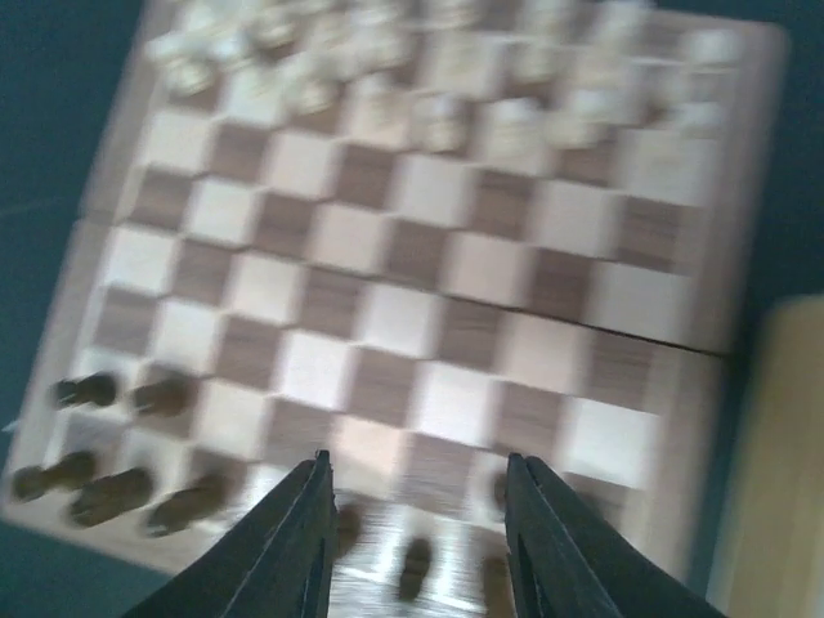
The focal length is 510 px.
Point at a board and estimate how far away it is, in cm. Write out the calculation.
Location: (426, 296)
Edges: (74, 243), (727, 335)
Size in pixels = sqrt((727 - 74)**2 + (335 - 243)**2) = 659 px
True size ~ 29.1 cm
Distance from the camera = focal length * true size / size in pixels = 510 * 29.1 / 659 = 22.5 cm
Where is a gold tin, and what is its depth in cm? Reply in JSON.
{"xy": [788, 449], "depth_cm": 19.5}
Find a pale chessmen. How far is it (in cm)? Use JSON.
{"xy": [437, 122], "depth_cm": 20.3}
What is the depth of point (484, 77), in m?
0.22
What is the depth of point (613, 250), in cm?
20.7
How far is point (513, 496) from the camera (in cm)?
9.4
